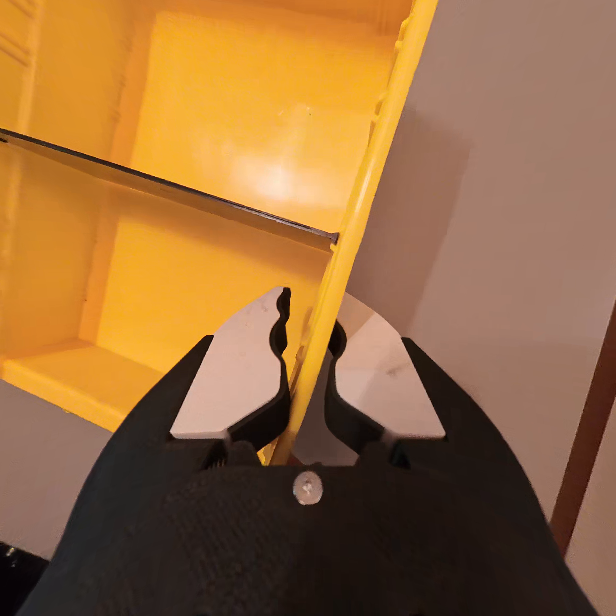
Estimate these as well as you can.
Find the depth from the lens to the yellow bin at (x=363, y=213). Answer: ~78mm.
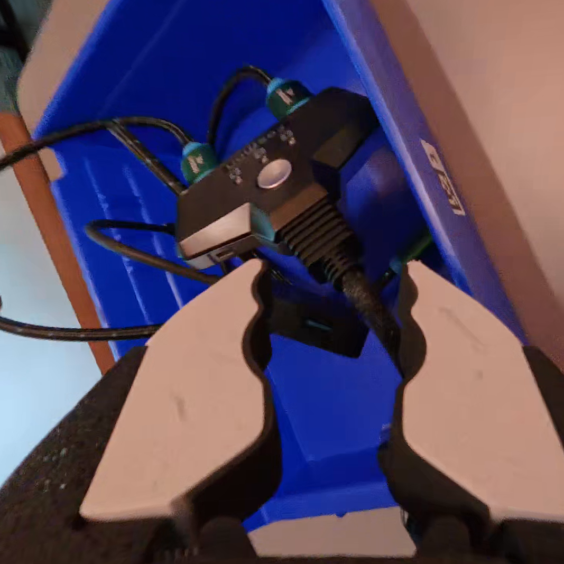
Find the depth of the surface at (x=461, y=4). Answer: ~217mm.
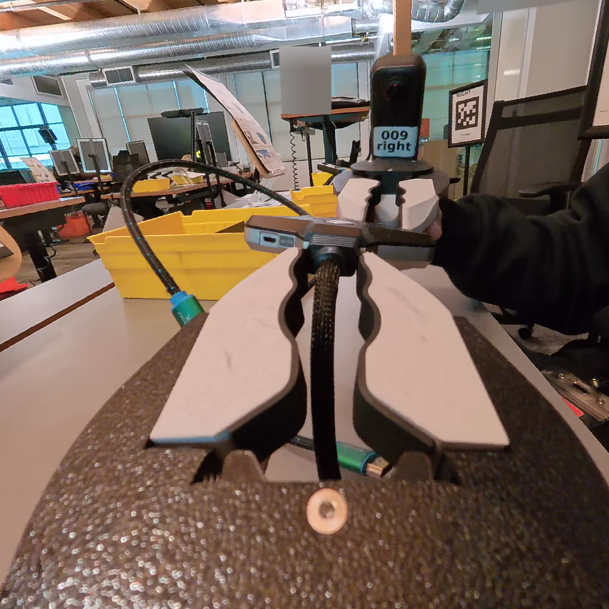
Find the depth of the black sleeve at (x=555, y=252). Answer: ~339mm.
